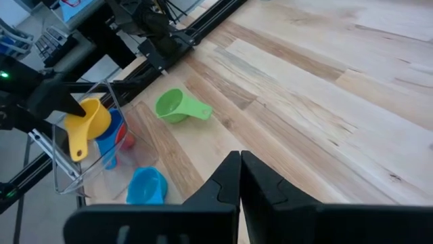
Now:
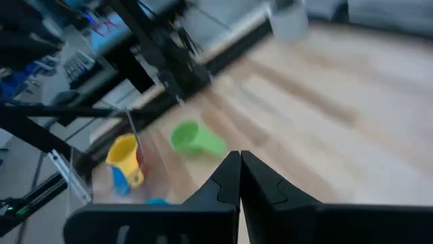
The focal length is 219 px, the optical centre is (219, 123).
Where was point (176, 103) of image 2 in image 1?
[160, 74]
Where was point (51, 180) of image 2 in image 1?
[37, 162]
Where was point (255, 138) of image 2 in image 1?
[241, 101]
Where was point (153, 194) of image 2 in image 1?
[141, 164]
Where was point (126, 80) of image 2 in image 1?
[106, 56]
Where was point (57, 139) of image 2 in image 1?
[36, 118]
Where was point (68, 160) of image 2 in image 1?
[51, 138]
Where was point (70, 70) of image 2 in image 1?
[42, 48]
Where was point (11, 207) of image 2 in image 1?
[0, 191]
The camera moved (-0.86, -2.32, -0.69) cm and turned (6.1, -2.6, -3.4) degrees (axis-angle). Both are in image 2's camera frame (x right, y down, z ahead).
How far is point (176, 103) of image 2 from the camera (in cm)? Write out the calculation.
Same point in image 1: (160, 74)
Lens distortion: small
With the camera's turn undone = (160, 74) rotated by (-6.1, 2.6, 3.4) degrees = (174, 95)
Parallax in y = 95 - 103 = -8 px, too small to triangulate
Estimated depth: about 62.4 cm
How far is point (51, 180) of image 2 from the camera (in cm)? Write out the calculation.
Same point in image 1: (37, 162)
Lens distortion: small
With the camera's turn undone = (37, 162) rotated by (-6.1, 2.6, 3.4) degrees = (47, 174)
Parallax in y = 174 - 180 = -6 px, too small to triangulate
Estimated depth: about 62.1 cm
